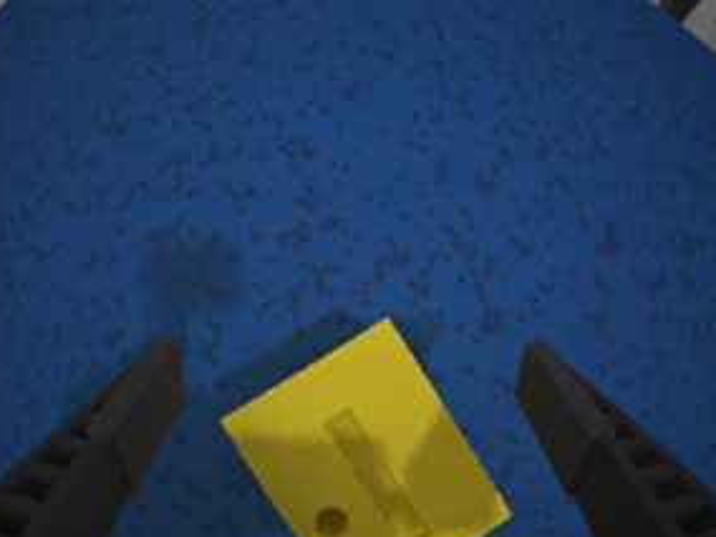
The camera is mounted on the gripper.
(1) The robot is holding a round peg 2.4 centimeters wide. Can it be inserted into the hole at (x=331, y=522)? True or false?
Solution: false
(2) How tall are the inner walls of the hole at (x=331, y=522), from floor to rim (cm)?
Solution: about 1.1 centimeters
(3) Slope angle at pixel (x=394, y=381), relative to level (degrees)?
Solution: about 0 deg
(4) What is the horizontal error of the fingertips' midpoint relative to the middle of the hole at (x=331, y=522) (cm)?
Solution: about 5.2 centimeters
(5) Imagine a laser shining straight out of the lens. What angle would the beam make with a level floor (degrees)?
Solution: about 77 deg
